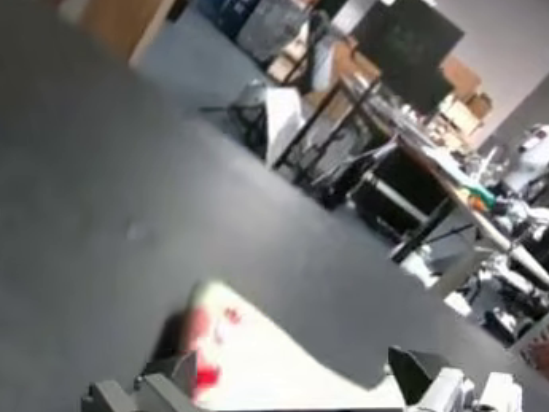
> how far away is the spot at (422, 13) from the camera in this shot
(in metres) Return JSON.
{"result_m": 2.158}
> Please estimate how far the spot at (85, 53) lies from the spot at (339, 304). (in metres) Return JSON.
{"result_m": 0.336}
> Compute the depth of the spot at (85, 53) in camera coordinates. (in metres) Return JSON.
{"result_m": 0.507}
> What is the distance between the camera and the spot at (339, 304), in metres? Return JSON.
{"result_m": 0.453}
